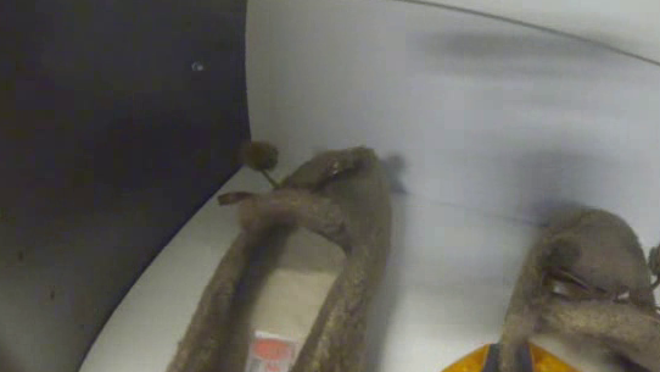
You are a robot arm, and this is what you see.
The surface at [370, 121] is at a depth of 0.275m.
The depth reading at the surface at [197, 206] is 0.281m.
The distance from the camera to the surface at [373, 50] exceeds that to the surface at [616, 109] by 0.051m.
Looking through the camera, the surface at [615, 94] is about 0.185m away.
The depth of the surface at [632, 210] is 0.223m.
